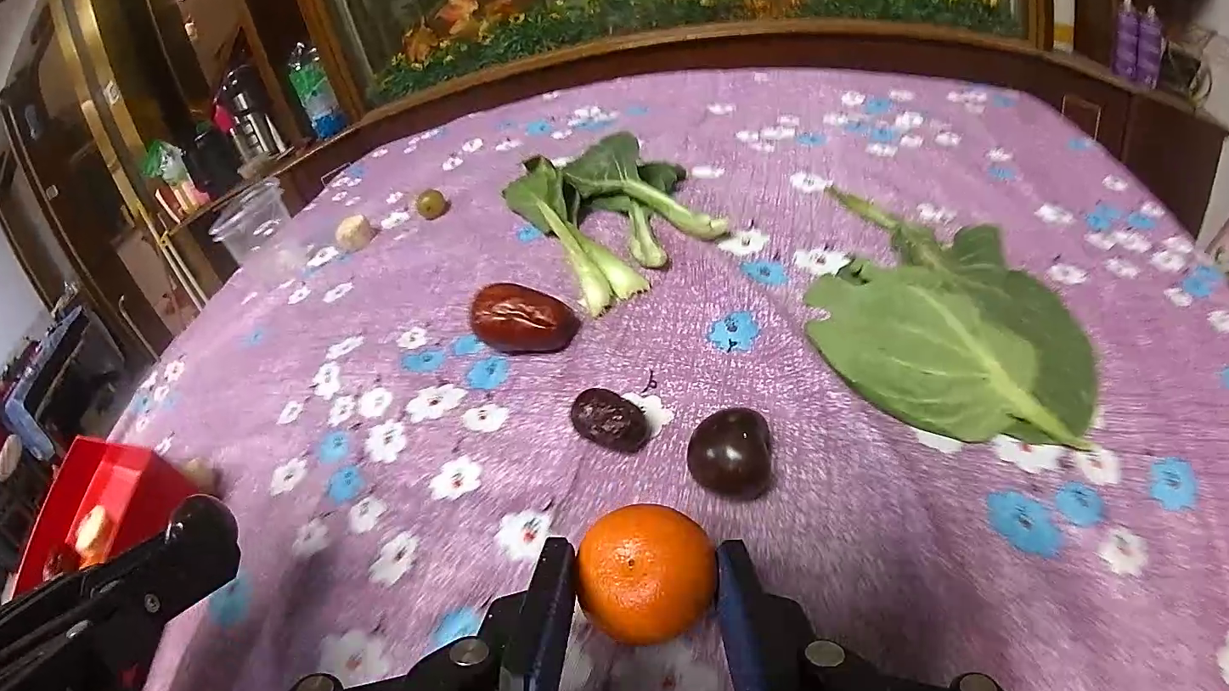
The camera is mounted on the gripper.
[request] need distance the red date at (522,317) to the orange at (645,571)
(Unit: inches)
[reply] approx. 5.4 in
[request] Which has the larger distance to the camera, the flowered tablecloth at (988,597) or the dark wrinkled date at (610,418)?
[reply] the dark wrinkled date
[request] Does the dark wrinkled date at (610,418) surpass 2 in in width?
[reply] no
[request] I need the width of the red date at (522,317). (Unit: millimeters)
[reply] approx. 29 mm
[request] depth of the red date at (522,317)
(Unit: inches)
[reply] approx. 8.2 in
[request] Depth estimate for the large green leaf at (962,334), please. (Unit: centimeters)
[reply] approx. 16.2 cm
